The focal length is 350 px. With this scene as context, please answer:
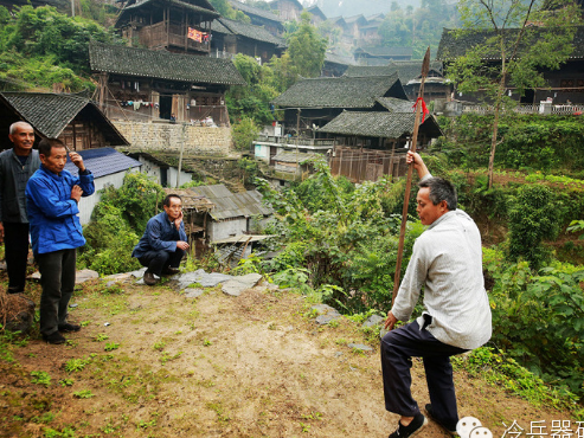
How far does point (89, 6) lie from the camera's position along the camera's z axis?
96.3ft

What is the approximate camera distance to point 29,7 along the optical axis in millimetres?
23491

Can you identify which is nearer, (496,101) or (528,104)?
(496,101)

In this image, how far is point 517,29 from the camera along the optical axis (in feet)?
58.9

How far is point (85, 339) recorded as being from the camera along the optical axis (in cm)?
383

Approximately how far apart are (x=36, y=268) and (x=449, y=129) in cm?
2219

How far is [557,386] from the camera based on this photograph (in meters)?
3.60

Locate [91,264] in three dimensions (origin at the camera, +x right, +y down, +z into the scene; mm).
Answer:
(-5506, 1225, 9635)

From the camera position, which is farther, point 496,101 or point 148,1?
point 148,1

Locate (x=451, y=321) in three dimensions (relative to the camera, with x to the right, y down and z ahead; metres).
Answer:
(1.10, 0.70, 2.47)

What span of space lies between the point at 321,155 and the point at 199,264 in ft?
52.0

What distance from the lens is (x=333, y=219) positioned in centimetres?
797

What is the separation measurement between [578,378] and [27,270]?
7241 mm

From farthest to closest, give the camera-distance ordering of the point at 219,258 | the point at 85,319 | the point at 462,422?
the point at 219,258
the point at 85,319
the point at 462,422

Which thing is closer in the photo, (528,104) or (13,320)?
(13,320)

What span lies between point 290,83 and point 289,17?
1258 inches

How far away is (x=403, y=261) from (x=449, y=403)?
3.97 metres

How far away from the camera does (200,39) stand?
2835 cm

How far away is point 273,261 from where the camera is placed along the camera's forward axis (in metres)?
7.25

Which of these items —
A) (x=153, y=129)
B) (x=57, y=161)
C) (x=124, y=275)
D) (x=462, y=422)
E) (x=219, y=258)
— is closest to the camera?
(x=462, y=422)

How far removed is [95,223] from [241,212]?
614 centimetres

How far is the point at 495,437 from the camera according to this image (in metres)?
2.85

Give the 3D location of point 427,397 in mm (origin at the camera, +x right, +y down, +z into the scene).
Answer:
(1227, 1609, 3285)
